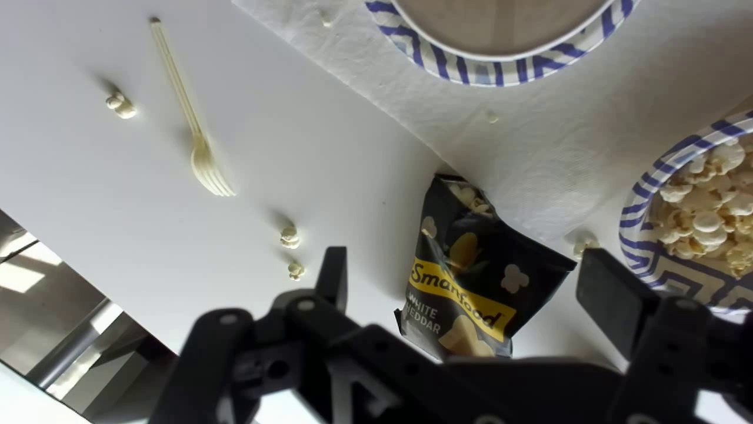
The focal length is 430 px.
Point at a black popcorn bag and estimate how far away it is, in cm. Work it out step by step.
Pixel: (471, 271)
Edge pixels: (416, 245), (525, 324)
Apparent span = √((525 − 416)² + (324 − 245)²) = 135 px
Actual span ≈ 9.7 cm
Depth = focal length × actual span ÷ apparent span = 430 × 9.7 ÷ 135 = 30.9 cm
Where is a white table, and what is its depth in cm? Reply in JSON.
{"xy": [117, 195], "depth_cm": 44.3}
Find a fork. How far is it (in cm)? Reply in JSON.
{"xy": [202, 155], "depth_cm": 36.4}
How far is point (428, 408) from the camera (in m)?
0.072
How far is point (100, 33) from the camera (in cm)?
33.6
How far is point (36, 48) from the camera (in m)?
0.361
